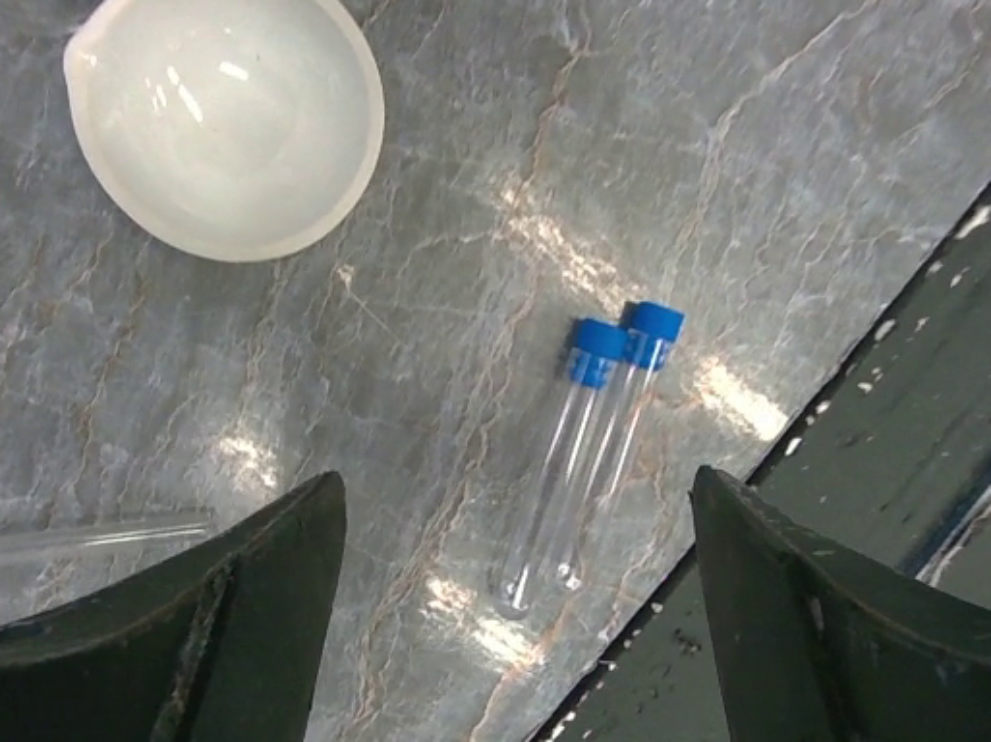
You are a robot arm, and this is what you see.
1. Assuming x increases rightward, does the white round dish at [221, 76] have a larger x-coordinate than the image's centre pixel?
No
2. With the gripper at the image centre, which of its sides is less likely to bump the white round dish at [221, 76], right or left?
Right
